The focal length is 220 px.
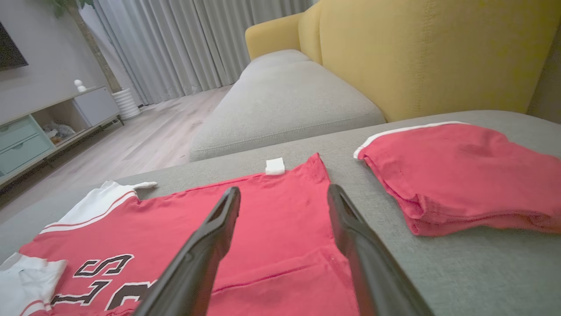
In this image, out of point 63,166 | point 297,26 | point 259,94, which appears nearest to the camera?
point 259,94

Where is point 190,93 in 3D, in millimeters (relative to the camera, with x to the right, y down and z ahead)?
(-1477, -1342, 3518)

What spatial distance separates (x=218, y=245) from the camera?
79 mm

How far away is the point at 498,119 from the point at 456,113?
2.80 inches

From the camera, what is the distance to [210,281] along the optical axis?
0.071 metres

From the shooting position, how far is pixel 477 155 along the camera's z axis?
0.683 ft

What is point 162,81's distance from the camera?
3.400 meters

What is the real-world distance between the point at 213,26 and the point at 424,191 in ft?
12.274

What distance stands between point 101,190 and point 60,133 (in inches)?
99.93

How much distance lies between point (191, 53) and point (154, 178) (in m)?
3.552

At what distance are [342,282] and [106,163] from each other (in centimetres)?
208.4

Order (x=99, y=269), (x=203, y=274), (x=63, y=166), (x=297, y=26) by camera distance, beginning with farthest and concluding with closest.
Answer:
1. (x=297, y=26)
2. (x=63, y=166)
3. (x=99, y=269)
4. (x=203, y=274)

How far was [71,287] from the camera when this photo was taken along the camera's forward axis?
20.9cm

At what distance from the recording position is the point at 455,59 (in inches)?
16.48

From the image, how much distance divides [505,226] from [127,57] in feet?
14.238

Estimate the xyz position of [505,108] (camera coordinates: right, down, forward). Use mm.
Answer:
(512, -154, 469)

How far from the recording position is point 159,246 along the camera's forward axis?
22.8 centimetres

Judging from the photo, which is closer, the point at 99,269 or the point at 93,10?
the point at 99,269

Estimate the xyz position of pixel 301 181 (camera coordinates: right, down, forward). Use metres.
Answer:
(0.025, 0.007, 0.263)

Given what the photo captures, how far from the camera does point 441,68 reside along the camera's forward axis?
16.96 inches

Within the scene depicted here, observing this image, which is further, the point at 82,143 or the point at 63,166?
the point at 82,143

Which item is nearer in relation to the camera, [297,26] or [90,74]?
[297,26]

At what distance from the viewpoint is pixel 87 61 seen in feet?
8.479
